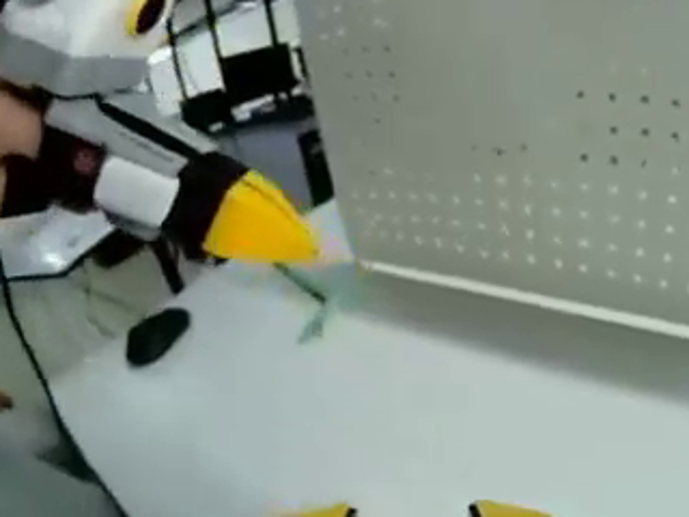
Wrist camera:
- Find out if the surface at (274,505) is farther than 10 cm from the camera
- Yes
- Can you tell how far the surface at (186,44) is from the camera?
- 527.5 cm
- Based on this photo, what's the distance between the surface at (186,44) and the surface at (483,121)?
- 602.3 cm
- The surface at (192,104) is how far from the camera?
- 280.2 cm
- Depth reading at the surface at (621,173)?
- 30.9 cm
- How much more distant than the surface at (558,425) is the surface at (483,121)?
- 9.0 cm
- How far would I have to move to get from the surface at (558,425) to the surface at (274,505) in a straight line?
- 21.3 cm
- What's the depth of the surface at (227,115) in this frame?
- 289.5 cm
